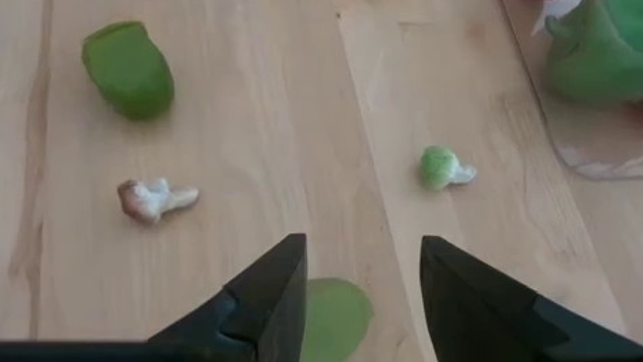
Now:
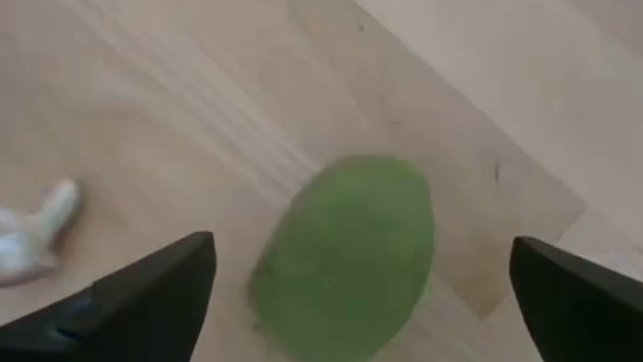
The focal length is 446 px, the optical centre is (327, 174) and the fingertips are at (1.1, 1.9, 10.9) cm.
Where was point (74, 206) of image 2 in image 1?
[190, 203]
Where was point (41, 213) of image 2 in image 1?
[175, 194]
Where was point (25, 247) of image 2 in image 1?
[159, 205]
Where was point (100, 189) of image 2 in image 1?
[204, 204]
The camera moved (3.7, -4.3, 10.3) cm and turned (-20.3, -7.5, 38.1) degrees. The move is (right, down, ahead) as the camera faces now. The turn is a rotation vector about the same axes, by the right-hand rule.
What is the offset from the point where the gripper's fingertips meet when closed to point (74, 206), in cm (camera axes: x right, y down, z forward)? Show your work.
In image 1: (190, 203)
Lens distortion: small
With the camera's turn undone = (190, 203) rotated by (20.3, 7.5, -38.1) degrees = (243, 114)
Shift in x = 243 - 74 = 169 px
Pixels from centre = 243 - 327 = -84 px
Depth = (focal length * move right - pixels from centre * move ahead) / shift = (446 * 3.7 - (-84) * 10.3) / 169 = (1650.2 - (-865.2)) / 169 = 2515.4 / 169 = 14.9 cm
Right of the camera = (x - centre x) * depth / focal length = (74 - 327) * 14.9 / 446 = -8.5 cm
Down from the camera = (y - centre y) * depth / focal length = (206 - 174) * 14.9 / 446 = 1.1 cm
Offset = (right, down, depth) - fingertips = (-8.5, 1.1, 14.9) - (1.1, 1.9, 10.9) = (-9.6, -0.8, 4.0) cm
Would the fingertips close on that exact spot? no
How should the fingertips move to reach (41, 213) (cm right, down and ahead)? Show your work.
In image 1: (175, 194)
Lens distortion: small
With the camera's turn undone = (175, 194) rotated by (20.3, 7.5, -38.1) degrees = (226, 117)
Shift in x = 226 - 41 = 185 px
Pixels from centre = 226 - 327 = -101 px
Depth = (focal length * move right - pixels from centre * move ahead) / shift = (446 * 3.7 - (-101) * 10.3) / 185 = (1650.2 - (-1040.3)) / 185 = 2690.5 / 185 = 14.5 cm
Right of the camera = (x - centre x) * depth / focal length = (41 - 327) * 14.5 / 446 = -9.3 cm
Down from the camera = (y - centre y) * depth / focal length = (213 - 174) * 14.5 / 446 = 1.3 cm
Offset = (right, down, depth) - fingertips = (-9.3, 1.3, 14.5) - (1.1, 1.9, 10.9) = (-10.4, -0.6, 3.6) cm
Would the fingertips close on that exact spot? no
